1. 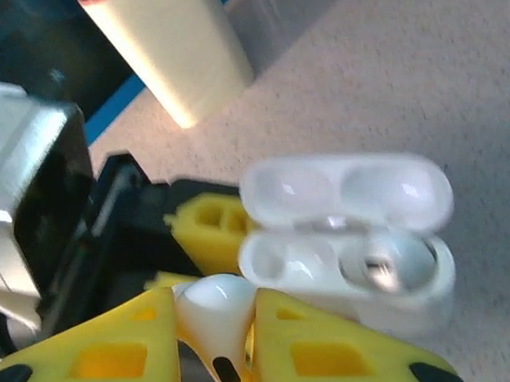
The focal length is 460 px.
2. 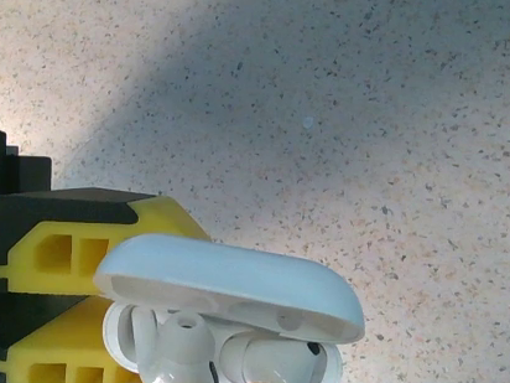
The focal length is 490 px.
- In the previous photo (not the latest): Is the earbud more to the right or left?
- right
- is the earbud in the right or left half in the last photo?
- left
